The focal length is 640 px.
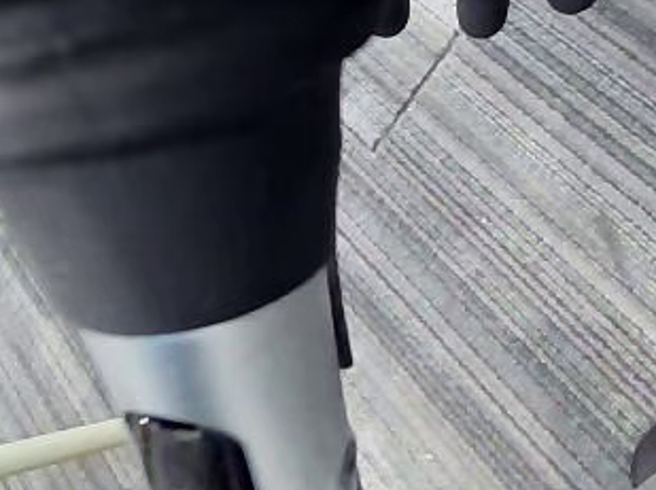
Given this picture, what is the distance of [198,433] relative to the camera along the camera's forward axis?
0.232 feet

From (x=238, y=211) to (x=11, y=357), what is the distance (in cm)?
84.9

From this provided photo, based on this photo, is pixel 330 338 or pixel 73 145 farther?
pixel 330 338

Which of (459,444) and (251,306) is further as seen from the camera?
(459,444)

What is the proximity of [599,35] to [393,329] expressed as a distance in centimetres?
28.5

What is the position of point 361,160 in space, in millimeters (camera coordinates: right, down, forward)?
(31, -76, 561)

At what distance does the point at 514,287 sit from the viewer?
0.485 meters

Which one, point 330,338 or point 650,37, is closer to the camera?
point 330,338

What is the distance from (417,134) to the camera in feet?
1.738

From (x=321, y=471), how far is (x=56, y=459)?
20.81 inches

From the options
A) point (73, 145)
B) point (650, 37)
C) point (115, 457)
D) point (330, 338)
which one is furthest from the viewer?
point (115, 457)

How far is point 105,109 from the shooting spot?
5.4cm

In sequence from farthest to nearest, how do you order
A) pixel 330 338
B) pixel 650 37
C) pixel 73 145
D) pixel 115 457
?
pixel 115 457 > pixel 650 37 > pixel 330 338 > pixel 73 145

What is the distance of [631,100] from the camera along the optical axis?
1.433 feet

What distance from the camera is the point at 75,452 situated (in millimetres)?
553

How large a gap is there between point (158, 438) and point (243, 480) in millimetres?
10

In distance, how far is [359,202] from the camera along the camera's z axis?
56.2cm

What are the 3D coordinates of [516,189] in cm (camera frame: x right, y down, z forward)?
(14.6, -4.3, 48.3)

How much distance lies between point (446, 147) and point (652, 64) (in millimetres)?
166

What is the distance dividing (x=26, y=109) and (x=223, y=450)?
0.039 metres

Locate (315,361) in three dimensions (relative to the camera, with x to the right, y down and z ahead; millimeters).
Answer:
(-1, 13, 74)

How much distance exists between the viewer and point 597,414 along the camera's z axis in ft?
1.487

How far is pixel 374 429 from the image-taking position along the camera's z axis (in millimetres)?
552
